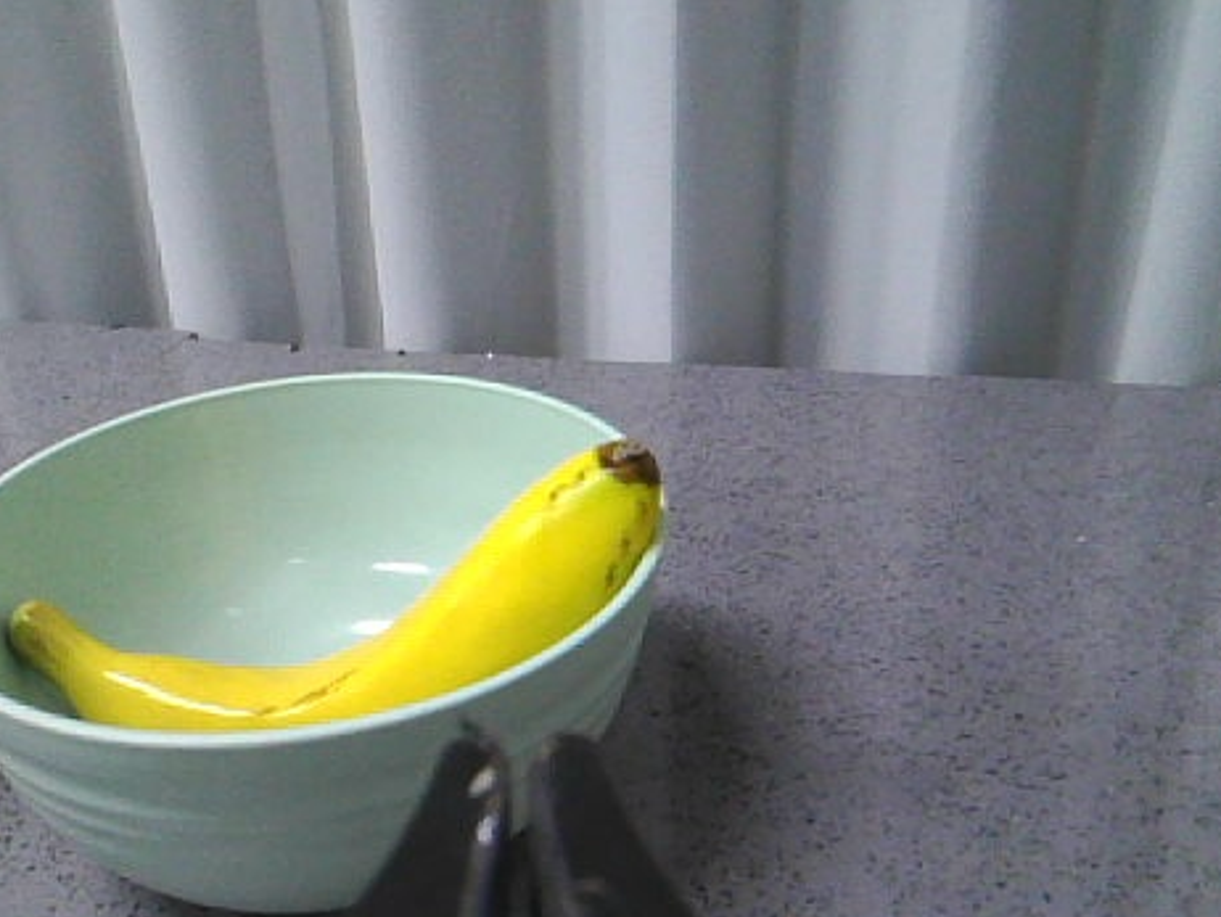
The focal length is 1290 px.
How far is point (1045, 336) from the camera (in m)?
0.644
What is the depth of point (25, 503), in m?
0.381
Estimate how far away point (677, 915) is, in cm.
8.4
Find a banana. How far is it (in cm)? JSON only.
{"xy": [566, 543], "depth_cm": 31.8}
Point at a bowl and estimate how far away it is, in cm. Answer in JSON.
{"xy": [262, 521], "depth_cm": 43.5}
